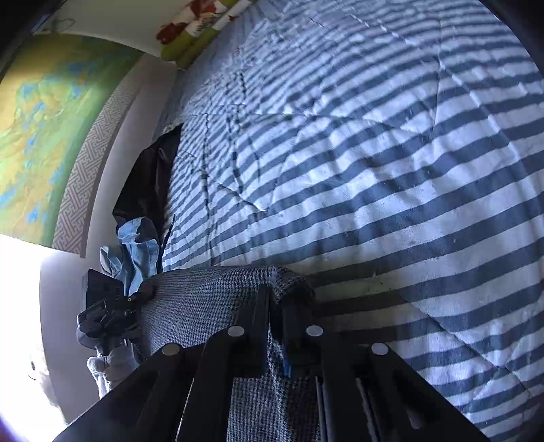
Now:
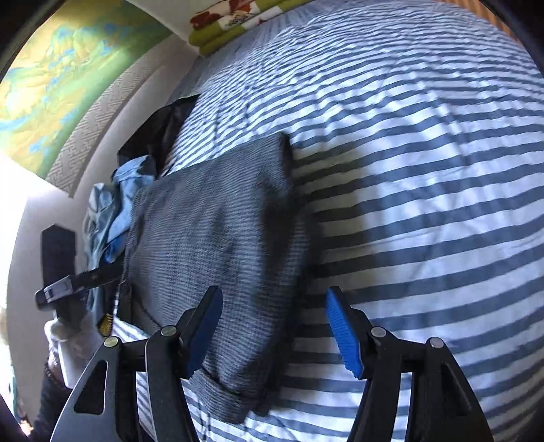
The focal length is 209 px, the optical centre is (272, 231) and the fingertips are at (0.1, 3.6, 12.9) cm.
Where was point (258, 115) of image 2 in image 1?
[251, 173]
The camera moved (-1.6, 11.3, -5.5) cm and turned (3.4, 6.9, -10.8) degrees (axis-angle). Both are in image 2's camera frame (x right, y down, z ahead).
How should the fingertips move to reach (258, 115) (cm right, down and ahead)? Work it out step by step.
In image 1: (251, 173)
Lens distortion: too large to triangulate
Estimated depth ≈ 26.3 cm
Right of the camera ≈ -2.1 cm
Down from the camera ≈ -16.5 cm
Offset = (right, down, depth) - fingertips = (-2.1, -16.5, 26.3) - (0.1, 3.6, 12.9) = (-2.2, -20.1, 13.4) cm
Between the fingers? no
